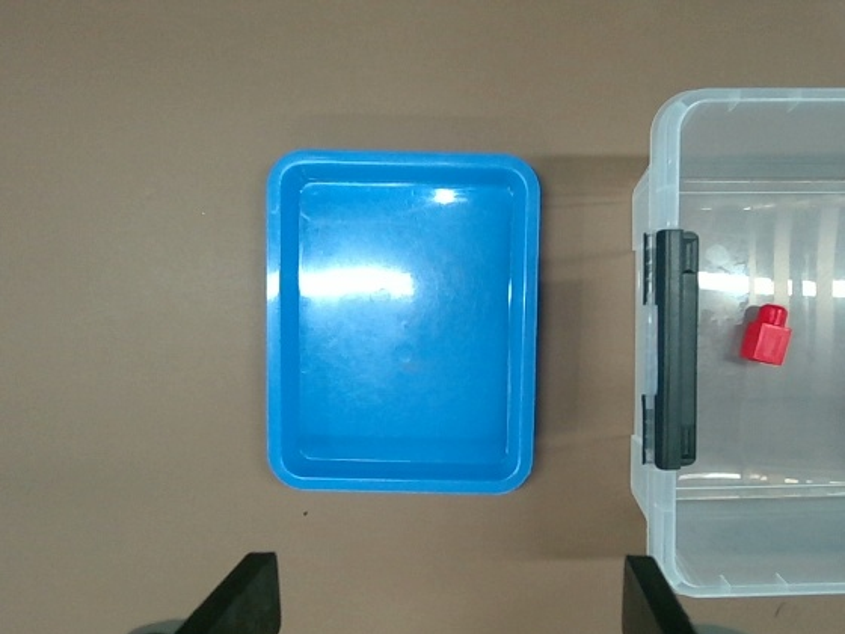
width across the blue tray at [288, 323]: 10.4in
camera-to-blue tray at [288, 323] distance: 23.0in
